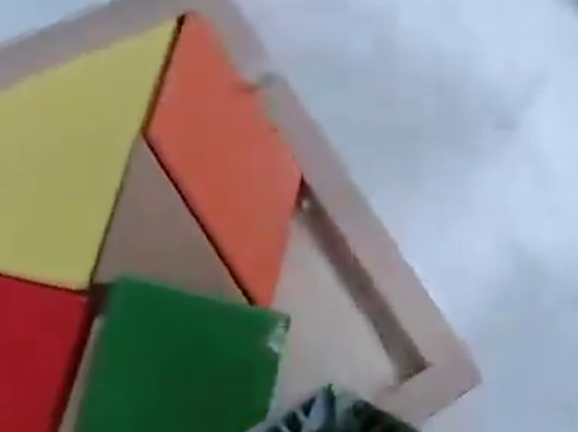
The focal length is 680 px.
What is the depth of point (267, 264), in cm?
14.5
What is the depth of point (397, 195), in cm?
16.6
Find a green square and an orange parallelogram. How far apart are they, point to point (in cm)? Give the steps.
Green square: at (173, 372), depth ~ 13.6 cm
Orange parallelogram: at (224, 155), depth ~ 14.8 cm
Offset across the image ~ 4.7 cm
Depth offset = 14.8 - 13.6 = 1.2 cm
Distance = sqrt(offset across the image**2 + depth offset**2) = sqrt(4.7**2 + 1.2**2) = 4.9 cm
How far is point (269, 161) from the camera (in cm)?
15.0
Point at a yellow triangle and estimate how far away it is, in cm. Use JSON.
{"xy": [27, 171], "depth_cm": 14.1}
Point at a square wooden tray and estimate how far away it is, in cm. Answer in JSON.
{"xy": [388, 312], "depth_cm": 15.1}
